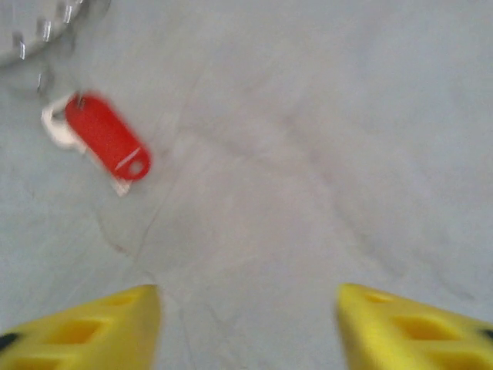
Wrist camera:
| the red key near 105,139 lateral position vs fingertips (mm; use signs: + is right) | -67 |
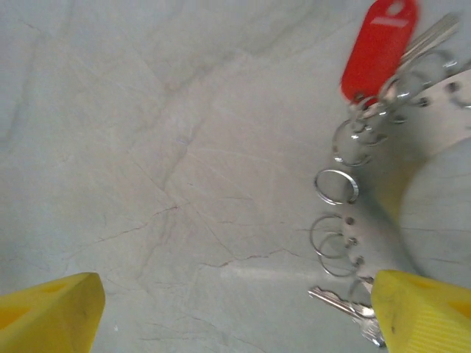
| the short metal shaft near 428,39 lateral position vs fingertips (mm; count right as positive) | +84 |
